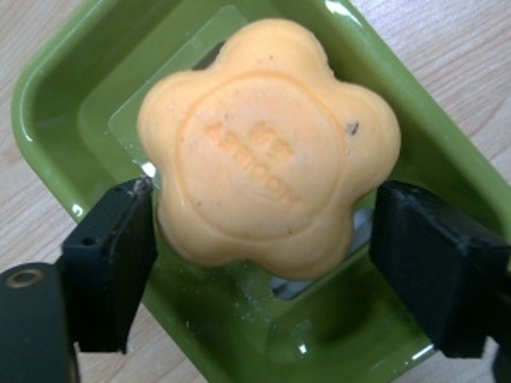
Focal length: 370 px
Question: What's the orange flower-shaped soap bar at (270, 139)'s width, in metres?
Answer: Around 0.048 metres

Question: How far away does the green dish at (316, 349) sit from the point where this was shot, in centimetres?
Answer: Around 11.7 centimetres

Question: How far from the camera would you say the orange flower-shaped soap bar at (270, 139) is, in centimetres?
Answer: Around 6.9 centimetres

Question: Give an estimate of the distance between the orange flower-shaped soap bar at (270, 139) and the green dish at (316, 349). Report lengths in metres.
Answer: Around 0.079 metres

